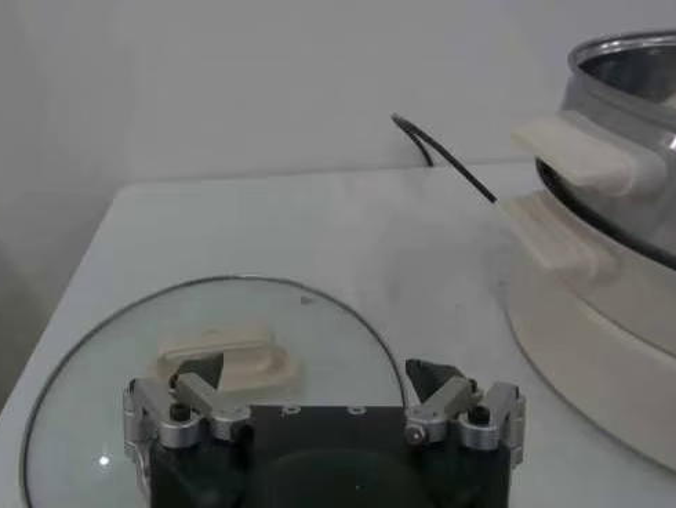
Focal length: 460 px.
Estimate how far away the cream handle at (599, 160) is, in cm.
26.2
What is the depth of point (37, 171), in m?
0.622
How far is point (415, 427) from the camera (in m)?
0.149
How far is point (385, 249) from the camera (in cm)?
50.6
